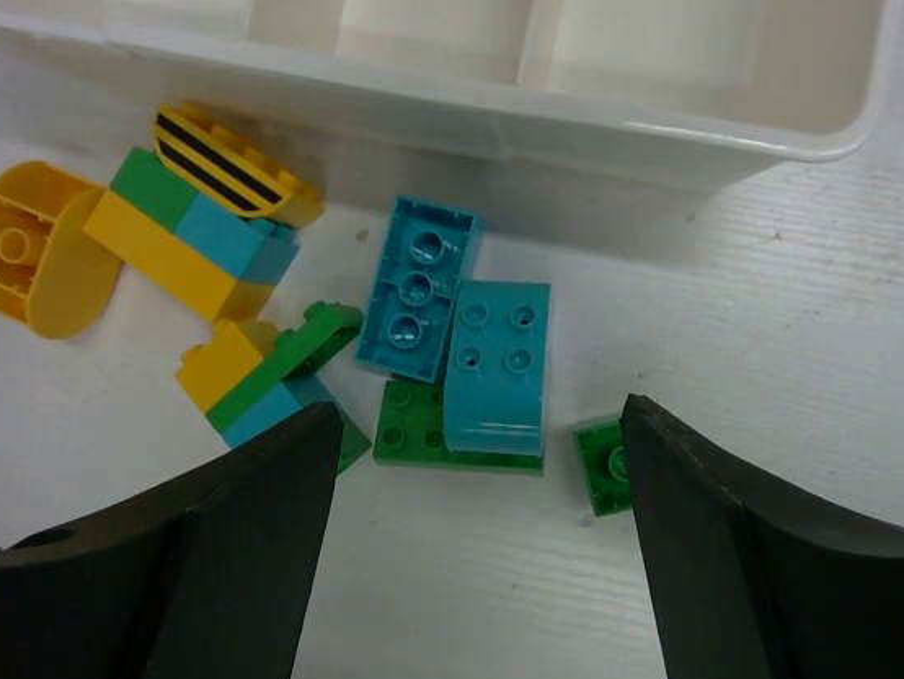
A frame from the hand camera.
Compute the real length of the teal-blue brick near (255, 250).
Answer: Around 4.3 centimeters
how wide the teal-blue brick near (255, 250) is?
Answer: Around 2.0 centimeters
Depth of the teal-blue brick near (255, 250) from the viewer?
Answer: Around 23.6 centimeters
